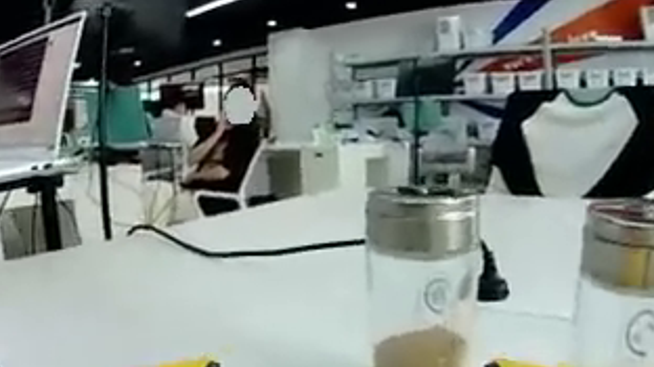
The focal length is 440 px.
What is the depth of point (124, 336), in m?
0.292
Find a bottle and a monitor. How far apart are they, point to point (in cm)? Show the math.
Bottle: at (424, 256), depth ≈ 18.1 cm
Monitor: at (32, 63), depth ≈ 61.3 cm
Difference across the image ≈ 62.8 cm
Depth difference = 61.3 − 18.1 = 43.2 cm
Total distance = √(difference across the image² + depth difference²) = √(62.8² + 43.2²) = 76.2 cm
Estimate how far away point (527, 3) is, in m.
4.790
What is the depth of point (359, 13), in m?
5.716
